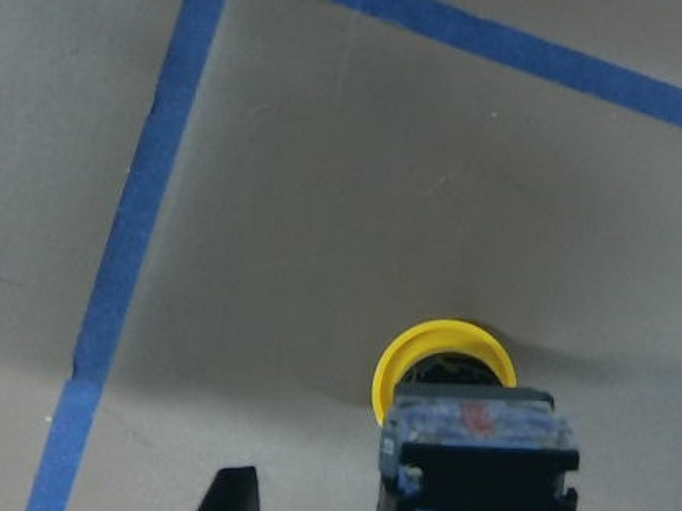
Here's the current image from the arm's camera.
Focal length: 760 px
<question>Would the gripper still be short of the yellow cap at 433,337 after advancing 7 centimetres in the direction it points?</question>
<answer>No.</answer>
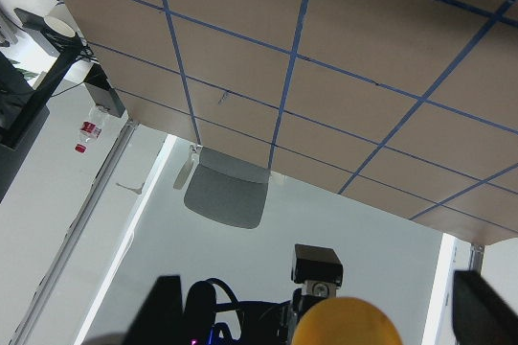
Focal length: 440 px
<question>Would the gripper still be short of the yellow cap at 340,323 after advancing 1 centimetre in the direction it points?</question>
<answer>Yes.</answer>
